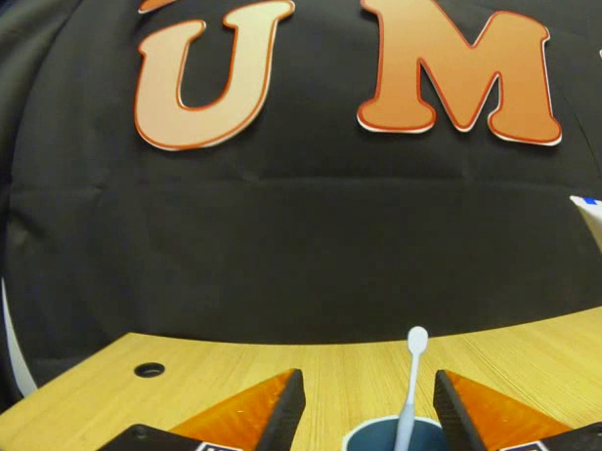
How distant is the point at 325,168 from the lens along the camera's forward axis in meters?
0.519

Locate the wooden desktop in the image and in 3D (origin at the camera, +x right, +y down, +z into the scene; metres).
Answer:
[232,386], at (-0.120, 0.274, 0.433)

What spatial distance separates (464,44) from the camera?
0.438 metres

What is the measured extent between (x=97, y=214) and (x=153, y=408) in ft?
1.493

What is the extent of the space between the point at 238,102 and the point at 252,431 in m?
0.543

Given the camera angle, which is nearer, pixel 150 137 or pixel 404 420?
pixel 404 420

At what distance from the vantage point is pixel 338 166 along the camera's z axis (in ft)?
1.691

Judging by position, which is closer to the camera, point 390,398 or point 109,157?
point 390,398

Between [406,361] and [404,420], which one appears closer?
[404,420]

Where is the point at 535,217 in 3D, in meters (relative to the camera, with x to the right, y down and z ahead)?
(0.428, -0.027, 0.484)

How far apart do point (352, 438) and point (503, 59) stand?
0.669 m

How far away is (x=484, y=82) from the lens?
44.7 centimetres

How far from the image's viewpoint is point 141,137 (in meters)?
0.555

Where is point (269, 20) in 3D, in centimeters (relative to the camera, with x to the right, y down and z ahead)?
(-8.6, -43.3, 48.1)

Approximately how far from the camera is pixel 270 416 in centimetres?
9.8

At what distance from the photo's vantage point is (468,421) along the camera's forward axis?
0.267ft

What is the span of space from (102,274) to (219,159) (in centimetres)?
39.7

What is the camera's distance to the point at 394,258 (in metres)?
0.529

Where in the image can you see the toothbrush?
(408,396)
